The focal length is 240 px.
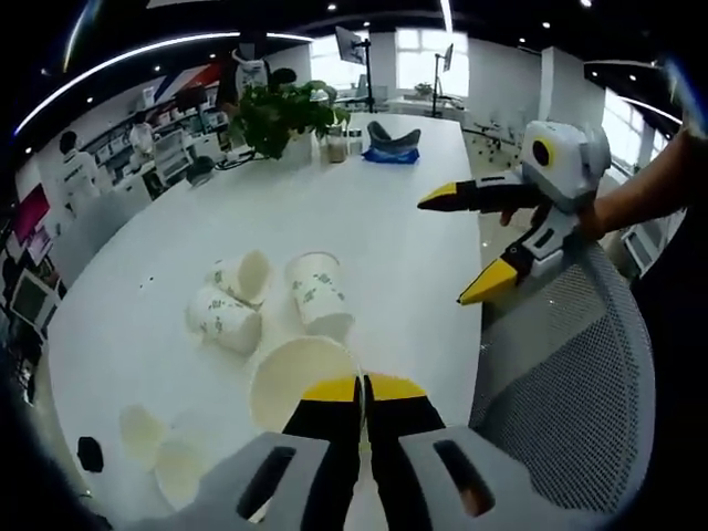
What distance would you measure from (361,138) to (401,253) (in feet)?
1.778

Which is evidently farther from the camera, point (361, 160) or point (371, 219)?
point (361, 160)

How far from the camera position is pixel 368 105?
1.796m

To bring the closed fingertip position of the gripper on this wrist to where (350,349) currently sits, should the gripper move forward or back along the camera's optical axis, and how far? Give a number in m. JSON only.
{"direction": "forward", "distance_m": 0.138}

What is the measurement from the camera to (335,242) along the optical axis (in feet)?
1.325

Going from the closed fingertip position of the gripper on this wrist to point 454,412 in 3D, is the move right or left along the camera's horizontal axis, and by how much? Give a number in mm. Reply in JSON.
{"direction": "right", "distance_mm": 102}

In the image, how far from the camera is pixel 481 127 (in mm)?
3614

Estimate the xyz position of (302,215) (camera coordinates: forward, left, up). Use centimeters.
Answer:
(47.9, 12.1, 10.6)

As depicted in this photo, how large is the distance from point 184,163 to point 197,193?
7.318 ft

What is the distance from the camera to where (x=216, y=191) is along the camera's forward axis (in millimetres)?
635

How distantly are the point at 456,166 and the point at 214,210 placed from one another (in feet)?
2.439

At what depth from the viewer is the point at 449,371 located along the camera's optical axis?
0.764ft

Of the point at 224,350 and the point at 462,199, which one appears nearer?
the point at 462,199

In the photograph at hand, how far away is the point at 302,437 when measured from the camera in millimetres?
55

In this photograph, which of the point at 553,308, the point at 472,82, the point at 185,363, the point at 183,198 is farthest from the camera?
the point at 472,82

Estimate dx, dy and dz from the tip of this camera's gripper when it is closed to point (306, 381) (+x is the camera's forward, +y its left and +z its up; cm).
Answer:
(0.1, 2.9, -1.9)

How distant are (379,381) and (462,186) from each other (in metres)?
0.211

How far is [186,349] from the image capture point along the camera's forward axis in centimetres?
25.3

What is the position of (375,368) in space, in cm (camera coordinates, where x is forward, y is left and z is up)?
(24.3, -1.8, -11.5)

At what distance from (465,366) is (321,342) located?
0.640 ft

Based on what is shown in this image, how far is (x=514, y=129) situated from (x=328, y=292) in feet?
16.243

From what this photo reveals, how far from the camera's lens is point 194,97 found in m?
2.248

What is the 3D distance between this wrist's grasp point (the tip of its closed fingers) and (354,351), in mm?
144

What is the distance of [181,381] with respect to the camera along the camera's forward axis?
21.7cm

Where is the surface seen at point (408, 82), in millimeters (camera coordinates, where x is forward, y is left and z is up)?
(3646, -1009, 3745)

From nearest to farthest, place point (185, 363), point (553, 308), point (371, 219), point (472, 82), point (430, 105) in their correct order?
point (553, 308)
point (185, 363)
point (371, 219)
point (430, 105)
point (472, 82)
